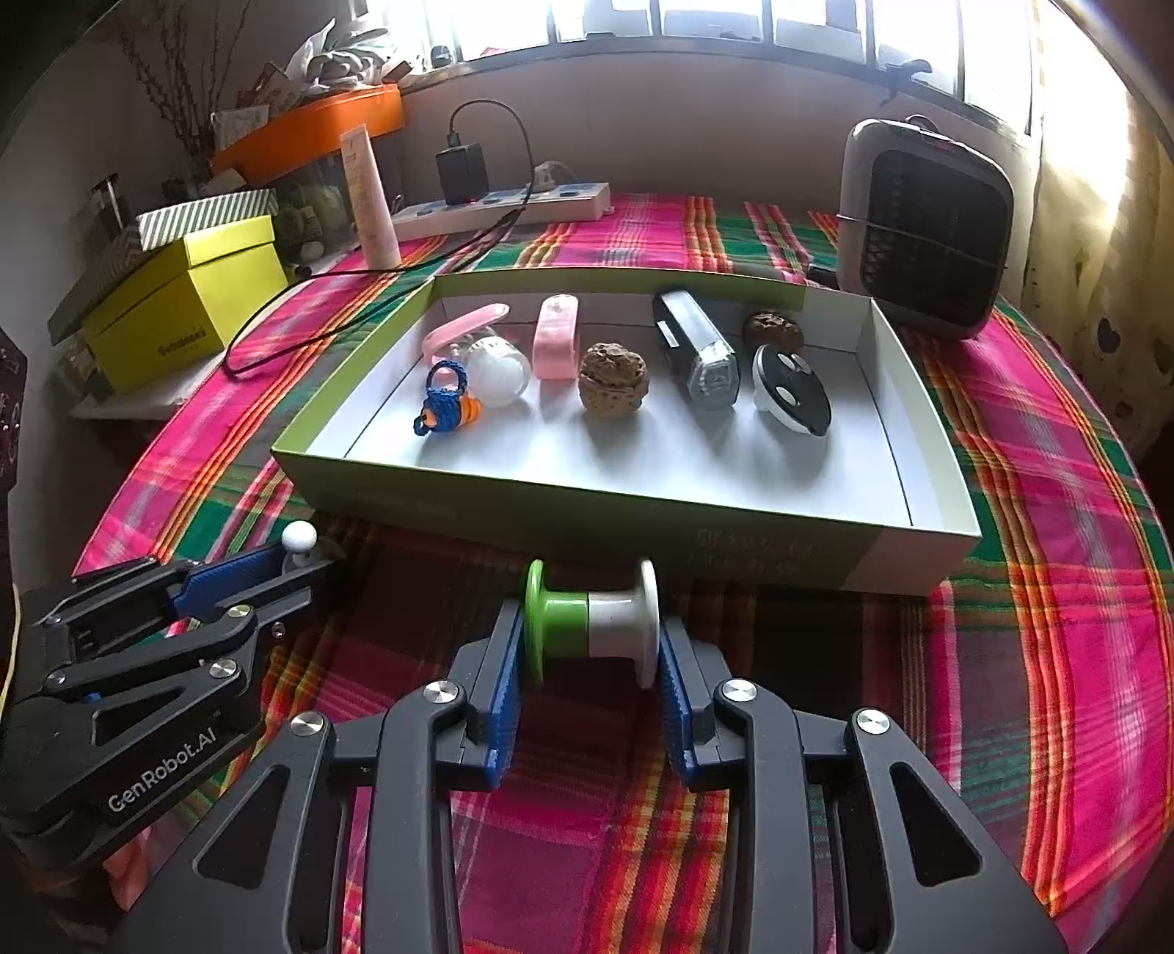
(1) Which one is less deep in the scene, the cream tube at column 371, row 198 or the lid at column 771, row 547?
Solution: For the cream tube at column 371, row 198 versus the lid at column 771, row 547, closer to the camera is the lid.
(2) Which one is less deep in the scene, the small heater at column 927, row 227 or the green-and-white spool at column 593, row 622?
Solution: For the small heater at column 927, row 227 versus the green-and-white spool at column 593, row 622, closer to the camera is the green-and-white spool.
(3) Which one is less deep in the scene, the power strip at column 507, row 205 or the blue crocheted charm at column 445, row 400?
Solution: For the power strip at column 507, row 205 versus the blue crocheted charm at column 445, row 400, closer to the camera is the blue crocheted charm.
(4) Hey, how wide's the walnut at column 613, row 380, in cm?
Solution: To fit around the walnut at column 613, row 380, the fingers should spread 2.7cm.
